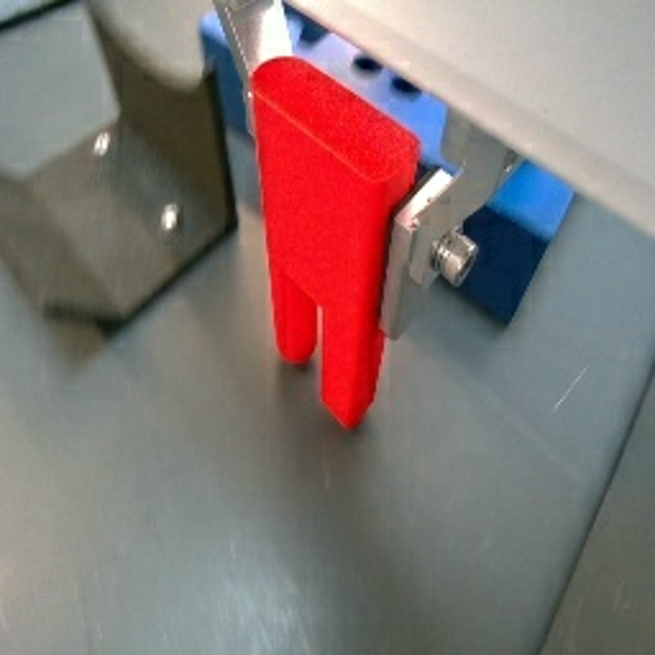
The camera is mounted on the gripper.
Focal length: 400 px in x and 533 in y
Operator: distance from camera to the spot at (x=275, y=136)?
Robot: 11.9 cm
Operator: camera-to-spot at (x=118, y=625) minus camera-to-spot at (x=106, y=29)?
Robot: -8.2 cm
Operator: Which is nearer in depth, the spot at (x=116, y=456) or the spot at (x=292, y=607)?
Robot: the spot at (x=292, y=607)
